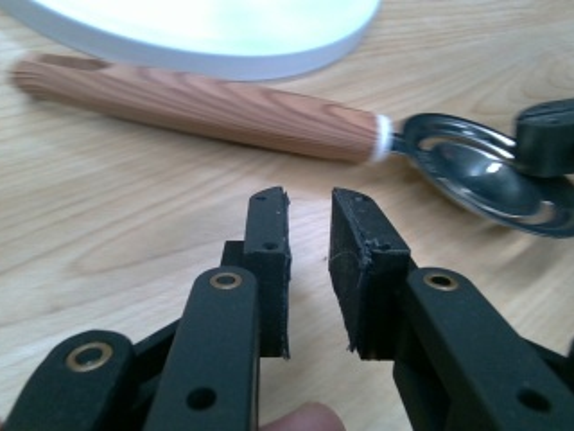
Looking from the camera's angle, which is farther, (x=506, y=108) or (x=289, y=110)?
(x=506, y=108)

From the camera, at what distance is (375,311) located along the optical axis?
0.076m

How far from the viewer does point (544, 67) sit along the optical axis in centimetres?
24.0

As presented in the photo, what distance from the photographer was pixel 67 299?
0.096 metres

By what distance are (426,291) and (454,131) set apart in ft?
0.356

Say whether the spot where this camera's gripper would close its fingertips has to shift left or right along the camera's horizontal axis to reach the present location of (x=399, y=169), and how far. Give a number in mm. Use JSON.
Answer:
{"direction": "right", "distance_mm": 39}

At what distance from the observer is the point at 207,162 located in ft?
0.430

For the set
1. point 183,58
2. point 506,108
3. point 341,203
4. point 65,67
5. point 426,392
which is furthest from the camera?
point 506,108

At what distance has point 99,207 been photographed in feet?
0.366

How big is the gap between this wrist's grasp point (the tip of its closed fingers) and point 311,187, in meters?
0.029

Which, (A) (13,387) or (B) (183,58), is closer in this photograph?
(A) (13,387)

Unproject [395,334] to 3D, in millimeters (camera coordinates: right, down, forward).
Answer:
(21, 23, 77)

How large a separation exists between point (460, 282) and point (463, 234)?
3.36 inches

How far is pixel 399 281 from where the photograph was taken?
74mm

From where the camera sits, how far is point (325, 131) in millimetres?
130

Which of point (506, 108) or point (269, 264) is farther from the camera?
point (506, 108)

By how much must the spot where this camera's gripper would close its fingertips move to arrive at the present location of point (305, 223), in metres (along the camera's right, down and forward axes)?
(0.001, 0.001, 0.018)

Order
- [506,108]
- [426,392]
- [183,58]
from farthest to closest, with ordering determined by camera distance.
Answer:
[506,108] > [183,58] > [426,392]

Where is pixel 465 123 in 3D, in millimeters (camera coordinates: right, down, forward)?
(71, -37, 159)

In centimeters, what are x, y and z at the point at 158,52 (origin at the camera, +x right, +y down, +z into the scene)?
(-4.7, -5.9, 13.9)

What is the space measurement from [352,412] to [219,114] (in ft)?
0.312

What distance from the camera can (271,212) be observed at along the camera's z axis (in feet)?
0.284

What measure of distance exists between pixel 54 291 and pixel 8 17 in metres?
0.111

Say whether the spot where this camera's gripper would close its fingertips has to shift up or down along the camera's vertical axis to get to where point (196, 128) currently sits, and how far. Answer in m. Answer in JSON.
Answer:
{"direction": "up", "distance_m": 0.031}

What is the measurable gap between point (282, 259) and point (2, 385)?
0.229 feet

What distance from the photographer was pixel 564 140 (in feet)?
0.470

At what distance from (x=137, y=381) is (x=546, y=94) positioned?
25.2 centimetres
